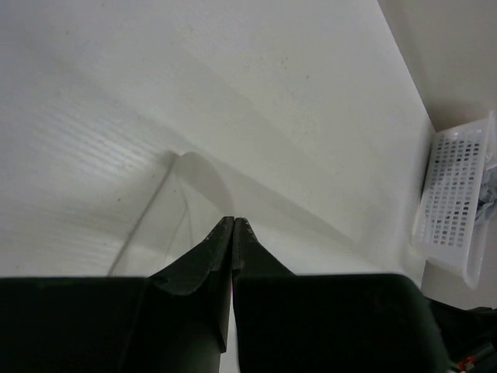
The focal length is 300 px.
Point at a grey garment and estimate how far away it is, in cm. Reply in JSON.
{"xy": [487, 200], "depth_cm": 72.4}
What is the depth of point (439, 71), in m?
0.565
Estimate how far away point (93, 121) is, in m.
0.184
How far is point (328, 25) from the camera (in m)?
0.351
